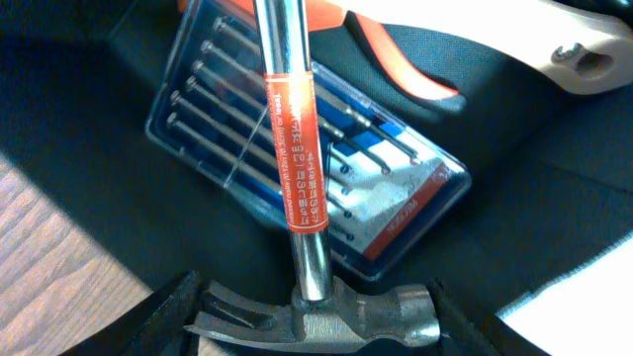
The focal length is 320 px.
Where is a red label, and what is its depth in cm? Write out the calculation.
Pixel: (289, 87)
Opposite edges: (288, 74), (305, 232)
Size in pixels = sqrt((305 - 288)^2 + (232 - 74)^2) = 159 px
Physical size ≈ 3.7 cm
Depth = focal length * physical size / size in pixels = 320 * 3.7 / 159 = 7.4 cm
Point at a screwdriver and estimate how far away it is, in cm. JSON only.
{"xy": [221, 26], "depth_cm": 12.5}
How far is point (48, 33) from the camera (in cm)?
12.2
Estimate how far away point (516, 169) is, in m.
0.14
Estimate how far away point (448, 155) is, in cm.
13.2
